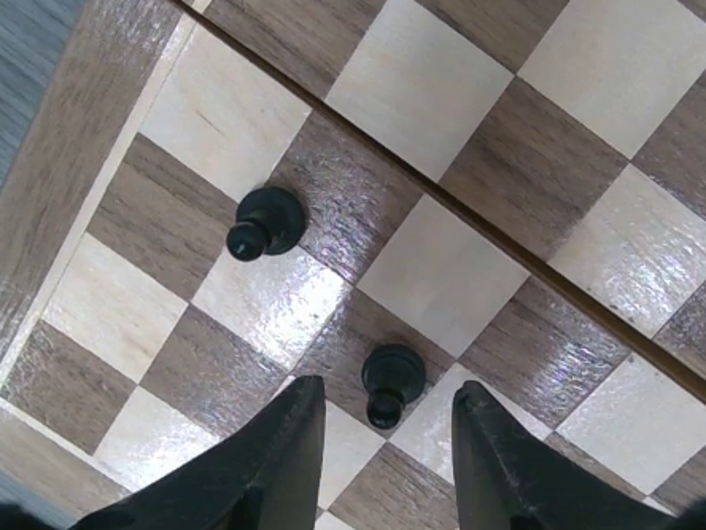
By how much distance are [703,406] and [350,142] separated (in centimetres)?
10.4

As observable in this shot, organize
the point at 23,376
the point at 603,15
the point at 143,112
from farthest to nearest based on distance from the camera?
the point at 23,376
the point at 143,112
the point at 603,15

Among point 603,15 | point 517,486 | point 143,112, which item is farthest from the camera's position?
point 143,112

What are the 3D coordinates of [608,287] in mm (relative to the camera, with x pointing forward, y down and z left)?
(153, 5, -58)

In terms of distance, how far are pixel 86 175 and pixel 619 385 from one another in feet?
0.449

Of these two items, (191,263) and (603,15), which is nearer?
(603,15)

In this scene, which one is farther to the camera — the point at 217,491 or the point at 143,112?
the point at 143,112

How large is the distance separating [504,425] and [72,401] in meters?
0.133

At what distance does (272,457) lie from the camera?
9.4cm

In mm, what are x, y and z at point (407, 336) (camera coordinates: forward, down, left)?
(166, 17, -14)

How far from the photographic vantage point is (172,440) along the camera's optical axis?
189 mm

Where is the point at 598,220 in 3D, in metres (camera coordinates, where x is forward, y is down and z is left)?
(0.149, -0.010, -0.054)

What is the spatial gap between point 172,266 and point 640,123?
0.113 metres

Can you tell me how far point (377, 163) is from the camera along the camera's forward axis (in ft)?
0.508

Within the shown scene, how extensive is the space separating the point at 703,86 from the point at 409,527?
0.429ft

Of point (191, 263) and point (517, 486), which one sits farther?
point (191, 263)

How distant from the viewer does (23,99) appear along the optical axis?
0.641 ft

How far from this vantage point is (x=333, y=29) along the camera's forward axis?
0.487 feet

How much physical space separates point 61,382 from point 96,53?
0.087 m

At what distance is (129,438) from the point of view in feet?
0.629

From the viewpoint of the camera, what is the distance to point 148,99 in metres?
0.161

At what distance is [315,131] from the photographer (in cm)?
15.5

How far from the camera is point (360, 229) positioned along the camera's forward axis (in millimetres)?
160
